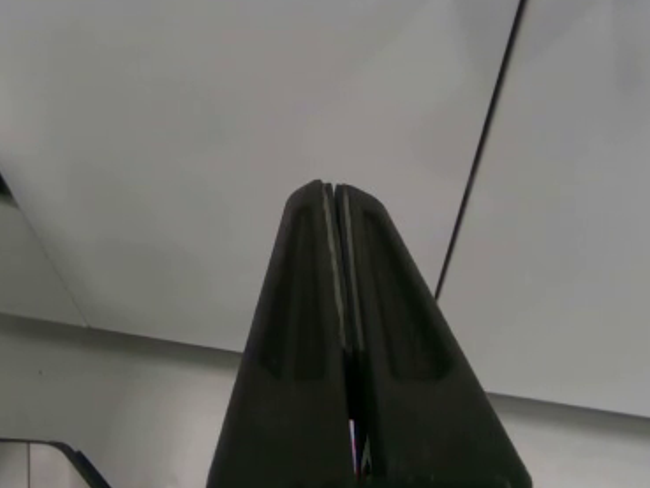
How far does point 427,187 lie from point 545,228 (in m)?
0.099

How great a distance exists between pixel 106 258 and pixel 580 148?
42.5 cm

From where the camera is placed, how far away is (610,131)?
0.374 metres

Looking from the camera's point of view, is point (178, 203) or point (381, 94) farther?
point (178, 203)

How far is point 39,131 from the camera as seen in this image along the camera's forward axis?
42.9 cm

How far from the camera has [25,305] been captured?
2.156 ft

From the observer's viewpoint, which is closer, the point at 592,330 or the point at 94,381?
the point at 592,330

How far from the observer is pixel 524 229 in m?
0.456

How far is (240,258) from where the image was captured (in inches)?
20.77

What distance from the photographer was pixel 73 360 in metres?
0.750

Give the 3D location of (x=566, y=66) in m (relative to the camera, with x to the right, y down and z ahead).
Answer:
(0.141, -0.105, 0.342)

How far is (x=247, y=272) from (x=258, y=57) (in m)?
0.238

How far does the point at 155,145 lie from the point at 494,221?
26.5 cm

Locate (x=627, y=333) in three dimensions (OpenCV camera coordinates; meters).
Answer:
(0.275, 0.081, 0.543)

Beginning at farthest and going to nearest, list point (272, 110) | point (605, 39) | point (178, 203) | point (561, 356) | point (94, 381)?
point (94, 381) → point (561, 356) → point (178, 203) → point (272, 110) → point (605, 39)

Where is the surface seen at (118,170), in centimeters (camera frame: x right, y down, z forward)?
(-16.6, -6.0, 45.5)

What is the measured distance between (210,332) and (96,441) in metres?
0.211

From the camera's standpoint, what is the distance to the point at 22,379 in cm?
73.3

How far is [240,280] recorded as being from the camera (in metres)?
0.557

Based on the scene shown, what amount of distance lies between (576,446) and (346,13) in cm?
61.5

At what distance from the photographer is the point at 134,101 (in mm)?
396

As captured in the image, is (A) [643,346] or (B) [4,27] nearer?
(B) [4,27]

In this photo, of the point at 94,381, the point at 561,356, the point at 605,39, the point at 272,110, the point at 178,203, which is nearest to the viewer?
the point at 605,39
